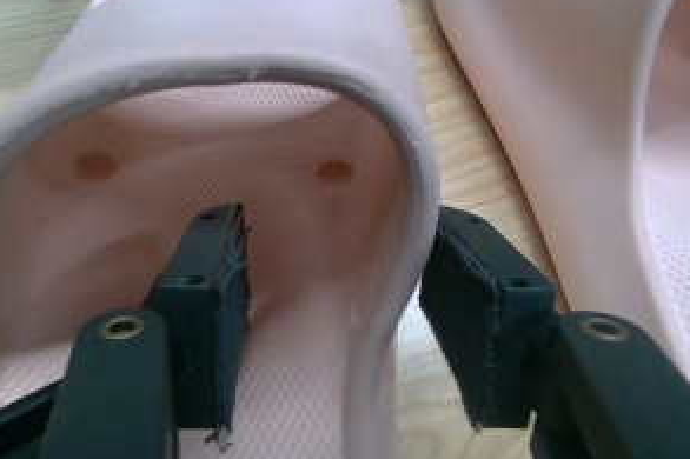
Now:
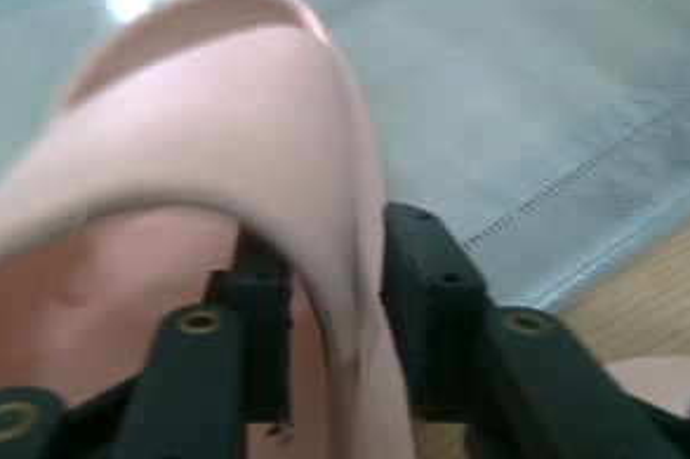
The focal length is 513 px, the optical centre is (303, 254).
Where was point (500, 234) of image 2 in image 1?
out of view
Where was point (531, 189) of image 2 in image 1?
out of view
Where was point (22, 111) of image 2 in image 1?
out of view
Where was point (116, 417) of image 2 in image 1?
on the gripper
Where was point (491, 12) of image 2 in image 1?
out of view
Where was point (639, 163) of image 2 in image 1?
out of view
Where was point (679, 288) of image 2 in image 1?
out of view
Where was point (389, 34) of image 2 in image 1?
out of view
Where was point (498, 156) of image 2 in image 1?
out of view
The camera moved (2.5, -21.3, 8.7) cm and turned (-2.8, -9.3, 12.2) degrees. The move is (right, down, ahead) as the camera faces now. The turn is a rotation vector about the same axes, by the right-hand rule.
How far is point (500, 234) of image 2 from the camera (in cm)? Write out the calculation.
Same point in image 1: out of view, so can't triangulate
Depth ≈ 14.6 cm
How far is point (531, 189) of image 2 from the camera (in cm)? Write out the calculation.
Same point in image 1: out of view, so can't triangulate
Depth ≈ 15.1 cm
